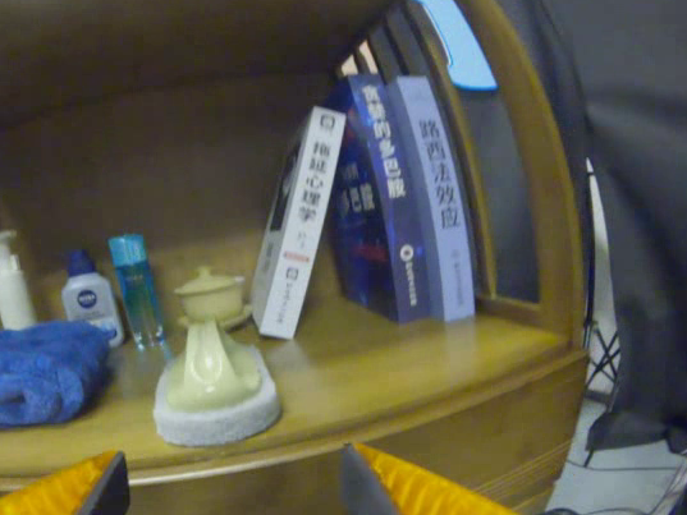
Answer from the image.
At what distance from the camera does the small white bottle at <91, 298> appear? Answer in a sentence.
The distance between the lens and the small white bottle at <91, 298> is 410mm.
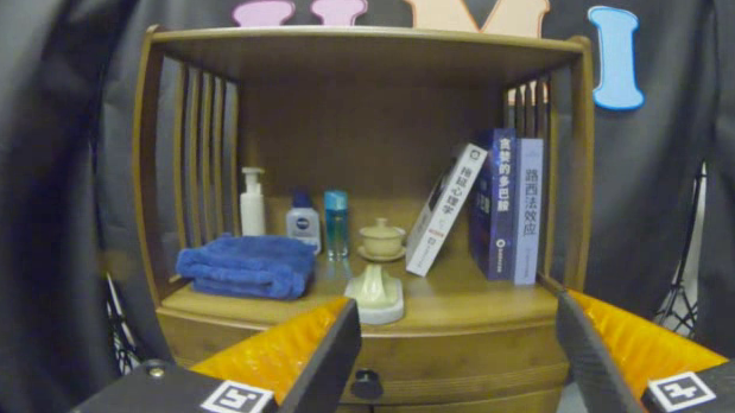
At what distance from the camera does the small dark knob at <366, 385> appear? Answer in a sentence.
The distance between the lens and the small dark knob at <366, 385> is 422mm.
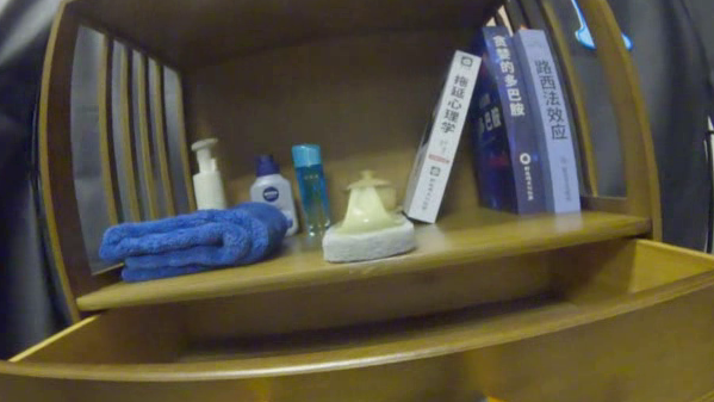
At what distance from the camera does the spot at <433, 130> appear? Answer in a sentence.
The distance between the lens and the spot at <433, 130> is 470mm.
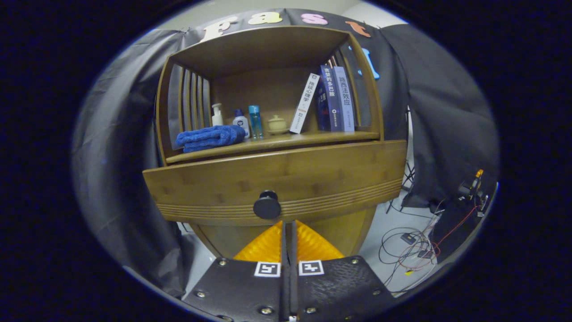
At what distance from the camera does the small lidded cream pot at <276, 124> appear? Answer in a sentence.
The distance between the lens and the small lidded cream pot at <276, 124> is 502mm.
